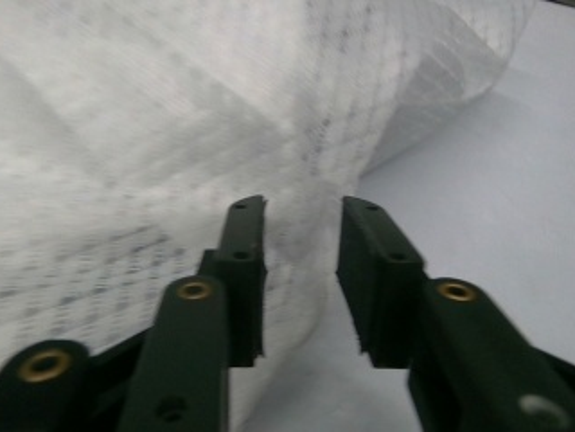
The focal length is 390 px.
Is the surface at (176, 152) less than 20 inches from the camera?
Yes

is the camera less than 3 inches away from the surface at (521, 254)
No

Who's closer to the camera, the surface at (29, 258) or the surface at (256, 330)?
The surface at (256, 330)

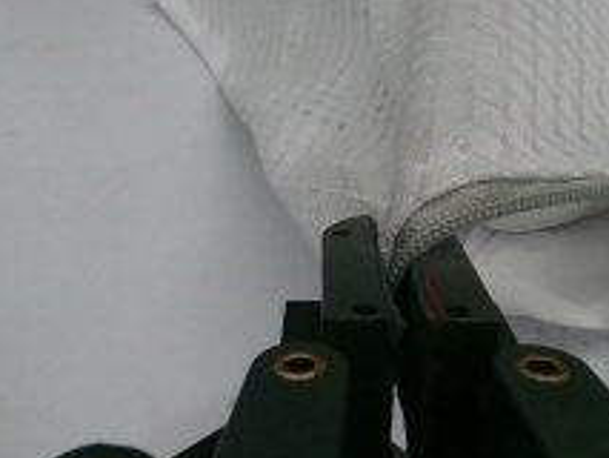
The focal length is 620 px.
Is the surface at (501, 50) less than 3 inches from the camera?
No

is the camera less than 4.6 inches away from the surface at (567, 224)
No

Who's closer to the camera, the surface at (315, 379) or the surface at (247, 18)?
The surface at (315, 379)

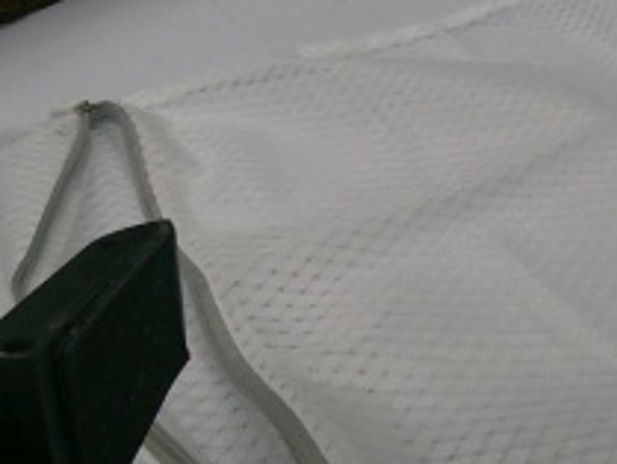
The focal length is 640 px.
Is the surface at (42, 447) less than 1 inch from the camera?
No

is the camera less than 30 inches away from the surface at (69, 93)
Yes

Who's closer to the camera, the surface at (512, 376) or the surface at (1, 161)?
The surface at (512, 376)

